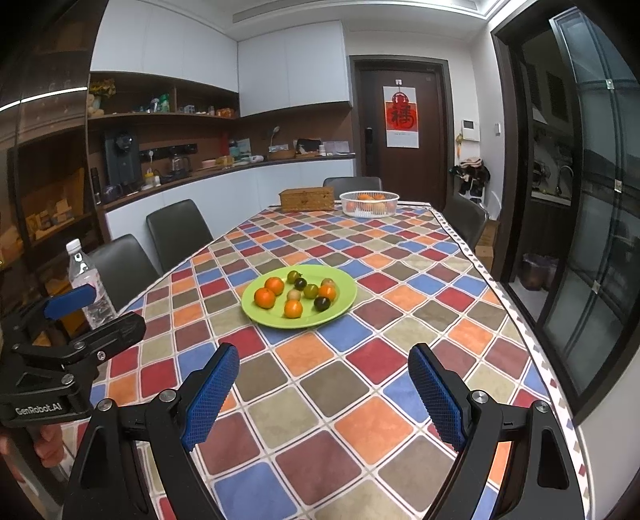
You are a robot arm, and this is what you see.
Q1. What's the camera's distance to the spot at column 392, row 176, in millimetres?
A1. About 2356 millimetres from the camera.

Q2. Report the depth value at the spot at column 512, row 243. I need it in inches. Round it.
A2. Roughly 64 inches from the viewpoint.

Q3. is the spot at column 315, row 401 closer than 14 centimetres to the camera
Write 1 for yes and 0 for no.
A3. 0

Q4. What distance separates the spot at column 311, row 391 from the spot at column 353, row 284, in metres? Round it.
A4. Looks like 0.24 metres.

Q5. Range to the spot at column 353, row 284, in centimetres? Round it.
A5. Close to 48 centimetres.

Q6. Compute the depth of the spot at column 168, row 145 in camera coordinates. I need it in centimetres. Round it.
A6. Roughly 145 centimetres from the viewpoint.

